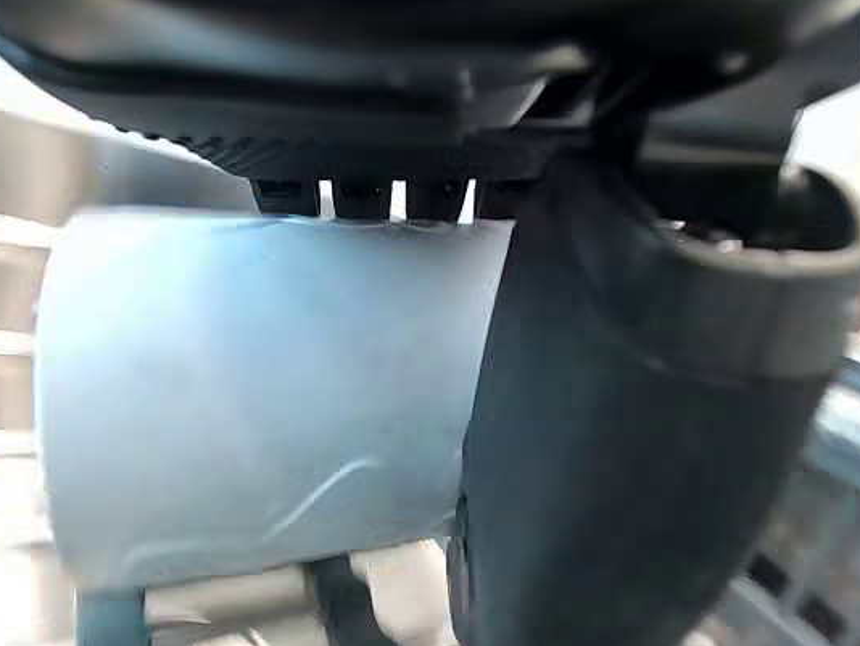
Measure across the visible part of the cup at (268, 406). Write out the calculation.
Real span ≈ 5.6 cm
Edges: (263, 567), (274, 219)
Span in the image = √((274 − 263)² + (567 − 219)²) = 348 px
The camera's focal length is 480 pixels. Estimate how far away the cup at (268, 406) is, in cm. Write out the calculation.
Depth = focal length × real span ÷ span in the image = 480 × 5.6 ÷ 348 = 7.7 cm
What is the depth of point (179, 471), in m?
0.071
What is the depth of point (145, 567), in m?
0.076
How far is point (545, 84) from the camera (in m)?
0.047
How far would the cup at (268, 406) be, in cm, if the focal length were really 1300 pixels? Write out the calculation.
Depth = focal length × real span ÷ span in the image = 1300 × 5.6 ÷ 348 = 20.9 cm
